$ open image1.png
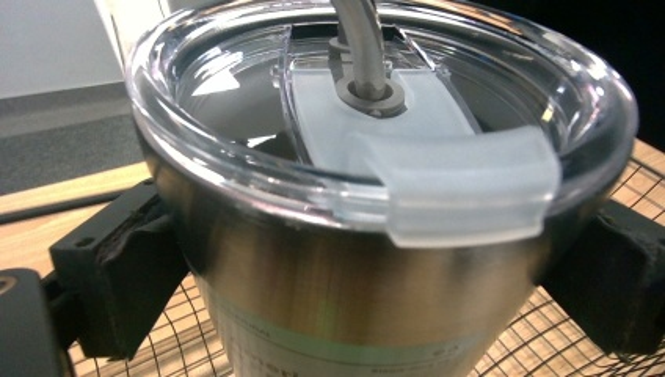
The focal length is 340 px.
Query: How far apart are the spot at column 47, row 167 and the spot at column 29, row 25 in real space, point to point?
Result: 19.8 inches or so.
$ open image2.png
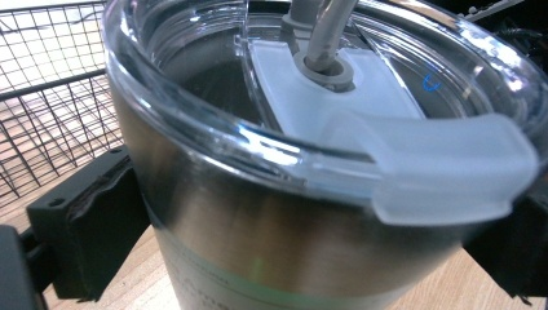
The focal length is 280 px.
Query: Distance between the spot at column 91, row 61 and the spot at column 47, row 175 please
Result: Just about 7.3 inches.
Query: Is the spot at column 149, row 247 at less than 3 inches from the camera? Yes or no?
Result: No.
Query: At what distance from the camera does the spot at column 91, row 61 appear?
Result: It's 13.4 inches away.
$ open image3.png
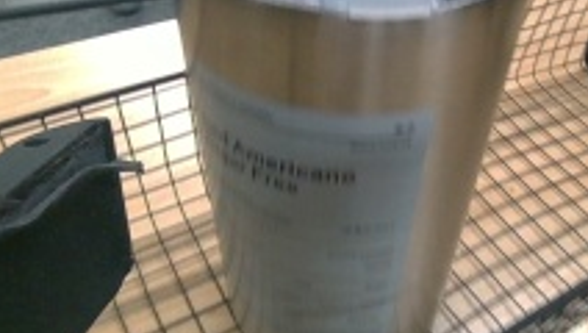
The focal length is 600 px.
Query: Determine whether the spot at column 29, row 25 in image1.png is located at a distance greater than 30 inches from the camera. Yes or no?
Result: Yes.
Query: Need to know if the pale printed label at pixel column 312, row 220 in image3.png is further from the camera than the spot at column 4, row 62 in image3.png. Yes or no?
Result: No.
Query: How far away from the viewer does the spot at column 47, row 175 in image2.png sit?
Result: About 8.6 inches.
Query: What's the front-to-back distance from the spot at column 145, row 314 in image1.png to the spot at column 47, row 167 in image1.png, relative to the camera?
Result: Around 40.3 inches deeper.
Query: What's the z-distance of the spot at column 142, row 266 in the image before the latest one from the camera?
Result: It's roughly 7.0 inches from the lens.
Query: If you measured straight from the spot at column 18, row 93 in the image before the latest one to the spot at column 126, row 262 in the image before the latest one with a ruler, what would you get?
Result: roughly 4.6 inches
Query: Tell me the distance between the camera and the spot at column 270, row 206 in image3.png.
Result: The camera is 6.3 inches from the spot at column 270, row 206 in image3.png.
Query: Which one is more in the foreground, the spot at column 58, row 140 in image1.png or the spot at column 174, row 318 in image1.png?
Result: The spot at column 174, row 318 in image1.png is closest.
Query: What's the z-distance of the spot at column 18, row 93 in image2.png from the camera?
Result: Around 6.2 inches.
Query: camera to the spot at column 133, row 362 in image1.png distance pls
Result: It's about 7.2 inches away.
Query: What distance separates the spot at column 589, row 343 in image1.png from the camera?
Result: Maybe 8.4 inches.
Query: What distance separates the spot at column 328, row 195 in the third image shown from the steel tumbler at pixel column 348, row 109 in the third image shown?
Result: Roughly 1.1 inches in a straight line.
